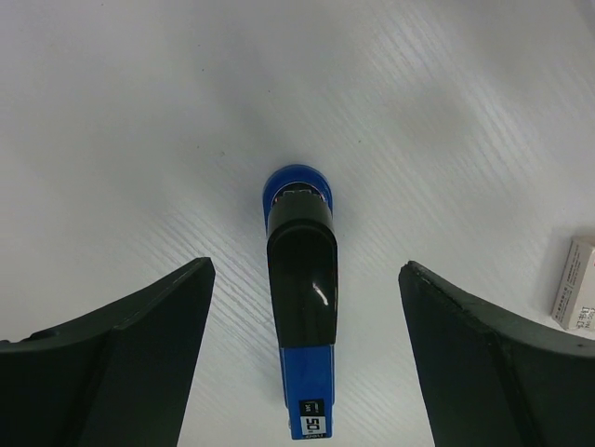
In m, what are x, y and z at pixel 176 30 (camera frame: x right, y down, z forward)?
(-0.059, -0.091, 0.169)

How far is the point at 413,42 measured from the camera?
0.175 metres

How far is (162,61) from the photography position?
17.3 cm

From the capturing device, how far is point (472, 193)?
199 mm

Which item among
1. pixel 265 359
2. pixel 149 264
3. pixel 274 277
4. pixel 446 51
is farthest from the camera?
pixel 265 359

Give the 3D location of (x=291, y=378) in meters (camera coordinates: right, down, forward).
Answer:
(-0.005, 0.074, 0.174)

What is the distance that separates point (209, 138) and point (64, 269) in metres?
0.112

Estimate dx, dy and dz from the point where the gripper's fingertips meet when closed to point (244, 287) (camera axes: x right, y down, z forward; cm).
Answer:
(-3.4, 1.7, 6.0)

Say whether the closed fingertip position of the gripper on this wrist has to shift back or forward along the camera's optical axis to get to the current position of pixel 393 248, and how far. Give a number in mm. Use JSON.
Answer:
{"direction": "forward", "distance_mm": 57}

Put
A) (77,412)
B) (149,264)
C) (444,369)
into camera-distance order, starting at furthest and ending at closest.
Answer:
1. (149,264)
2. (444,369)
3. (77,412)

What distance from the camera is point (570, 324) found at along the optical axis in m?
0.210

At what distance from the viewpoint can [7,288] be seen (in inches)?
8.02

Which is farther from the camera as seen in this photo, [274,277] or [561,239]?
[561,239]

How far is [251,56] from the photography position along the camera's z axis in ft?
0.571

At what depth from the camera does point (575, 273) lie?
0.679 feet

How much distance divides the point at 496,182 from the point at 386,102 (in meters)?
0.076

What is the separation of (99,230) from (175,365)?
0.119 meters

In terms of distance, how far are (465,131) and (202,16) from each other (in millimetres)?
142

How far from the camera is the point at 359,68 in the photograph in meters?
0.178

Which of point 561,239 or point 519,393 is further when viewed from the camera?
point 561,239

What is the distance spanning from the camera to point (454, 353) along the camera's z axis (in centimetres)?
9.4

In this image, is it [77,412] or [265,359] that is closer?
[77,412]

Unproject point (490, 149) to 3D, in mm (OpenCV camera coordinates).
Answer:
(100, -40, 192)

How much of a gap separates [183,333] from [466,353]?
0.272 ft

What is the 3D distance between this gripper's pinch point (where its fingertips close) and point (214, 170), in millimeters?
78

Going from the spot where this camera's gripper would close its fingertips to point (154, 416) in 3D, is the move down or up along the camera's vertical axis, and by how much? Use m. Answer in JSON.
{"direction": "down", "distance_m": 0.032}

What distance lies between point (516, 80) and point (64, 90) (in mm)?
225
